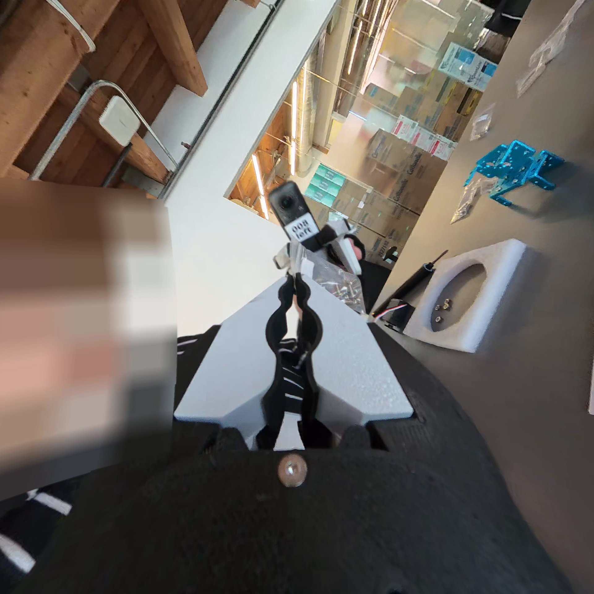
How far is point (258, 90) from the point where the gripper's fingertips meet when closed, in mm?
3430

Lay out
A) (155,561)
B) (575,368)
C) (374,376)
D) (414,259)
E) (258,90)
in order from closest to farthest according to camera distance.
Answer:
(155,561) → (374,376) → (575,368) → (414,259) → (258,90)

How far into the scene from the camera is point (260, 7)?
9.033ft

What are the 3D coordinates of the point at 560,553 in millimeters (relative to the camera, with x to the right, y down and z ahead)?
(125, 122, 119)

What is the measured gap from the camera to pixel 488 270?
0.812 feet

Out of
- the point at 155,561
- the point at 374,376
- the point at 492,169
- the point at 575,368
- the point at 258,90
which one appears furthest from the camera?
the point at 258,90

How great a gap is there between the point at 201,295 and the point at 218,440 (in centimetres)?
262.4

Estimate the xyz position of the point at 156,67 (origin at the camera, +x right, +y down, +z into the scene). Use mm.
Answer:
(-1356, -2209, 2403)

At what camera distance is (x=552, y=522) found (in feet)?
0.41

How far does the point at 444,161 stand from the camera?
2817 millimetres

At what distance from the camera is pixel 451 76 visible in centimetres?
288.5

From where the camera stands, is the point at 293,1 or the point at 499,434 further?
the point at 293,1

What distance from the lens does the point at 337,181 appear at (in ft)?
9.10

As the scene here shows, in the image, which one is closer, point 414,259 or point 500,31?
point 414,259

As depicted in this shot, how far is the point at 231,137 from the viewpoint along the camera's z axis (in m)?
2.67

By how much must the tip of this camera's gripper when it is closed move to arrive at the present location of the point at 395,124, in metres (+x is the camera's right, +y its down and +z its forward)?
(1.118, -1.946, 2.678)

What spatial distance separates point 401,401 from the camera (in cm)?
6.7

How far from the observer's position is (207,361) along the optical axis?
3.14 inches

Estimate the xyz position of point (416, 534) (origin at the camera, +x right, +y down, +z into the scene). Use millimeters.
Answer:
(20, 40, 42)

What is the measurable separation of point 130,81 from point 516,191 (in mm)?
3164

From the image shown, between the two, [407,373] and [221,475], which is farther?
[407,373]

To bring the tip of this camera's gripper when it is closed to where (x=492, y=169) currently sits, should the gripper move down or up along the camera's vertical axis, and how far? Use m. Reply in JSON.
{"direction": "up", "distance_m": 0.129}

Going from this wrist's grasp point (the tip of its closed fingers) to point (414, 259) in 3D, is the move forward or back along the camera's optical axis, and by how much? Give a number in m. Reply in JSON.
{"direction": "forward", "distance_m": 0.332}

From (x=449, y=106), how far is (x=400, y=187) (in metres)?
1.13

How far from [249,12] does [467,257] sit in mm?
4020

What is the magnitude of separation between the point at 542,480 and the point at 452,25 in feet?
15.12

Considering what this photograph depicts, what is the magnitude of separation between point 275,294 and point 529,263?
0.801 feet
